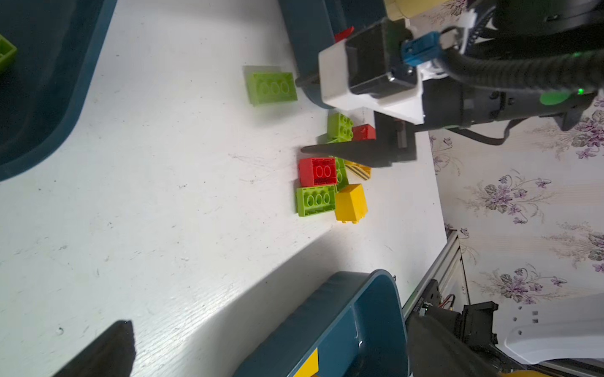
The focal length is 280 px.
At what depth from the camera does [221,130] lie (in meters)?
0.266

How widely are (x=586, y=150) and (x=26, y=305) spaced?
34.83 inches

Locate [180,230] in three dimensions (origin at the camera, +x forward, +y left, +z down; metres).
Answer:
(0.232, 0.103, 0.033)

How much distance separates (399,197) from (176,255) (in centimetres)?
43.7

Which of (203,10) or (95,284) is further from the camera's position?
(203,10)

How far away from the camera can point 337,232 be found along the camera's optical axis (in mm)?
404

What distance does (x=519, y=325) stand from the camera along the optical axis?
443 mm

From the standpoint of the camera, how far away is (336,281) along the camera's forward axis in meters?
0.355

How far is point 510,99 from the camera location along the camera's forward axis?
0.680 feet

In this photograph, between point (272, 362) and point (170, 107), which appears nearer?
point (170, 107)

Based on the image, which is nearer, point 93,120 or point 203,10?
point 93,120

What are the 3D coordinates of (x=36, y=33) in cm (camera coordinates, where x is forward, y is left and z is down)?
(15.7, 16.7, -9.0)

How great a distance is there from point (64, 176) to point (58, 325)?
89 millimetres

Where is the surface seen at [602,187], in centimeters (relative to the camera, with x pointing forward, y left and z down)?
(63.4, -59.8, -0.5)

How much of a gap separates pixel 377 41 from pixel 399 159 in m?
0.102

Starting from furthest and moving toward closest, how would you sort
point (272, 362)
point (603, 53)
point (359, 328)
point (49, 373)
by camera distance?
point (359, 328)
point (272, 362)
point (49, 373)
point (603, 53)

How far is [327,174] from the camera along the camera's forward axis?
0.360 m

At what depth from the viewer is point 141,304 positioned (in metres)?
0.208

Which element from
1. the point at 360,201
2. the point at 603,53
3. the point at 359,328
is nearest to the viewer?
the point at 603,53

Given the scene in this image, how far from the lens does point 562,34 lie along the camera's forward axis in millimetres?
183

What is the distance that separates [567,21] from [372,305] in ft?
1.089

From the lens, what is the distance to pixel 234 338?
270 mm
